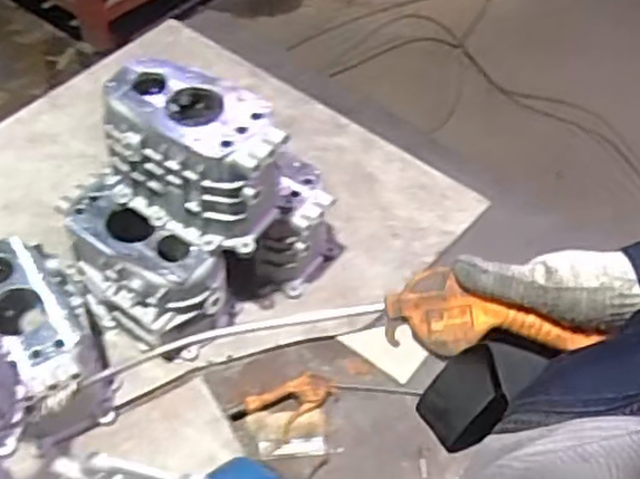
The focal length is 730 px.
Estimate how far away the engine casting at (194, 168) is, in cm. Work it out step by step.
Edge pixels: (210, 75), (210, 243)
Actual span ≈ 22.8 cm
Span in pixels = 243 − 75 = 168 px
Distance from the camera = focal length × actual span ÷ span in pixels = 730 × 22.8 ÷ 168 = 99.1 cm
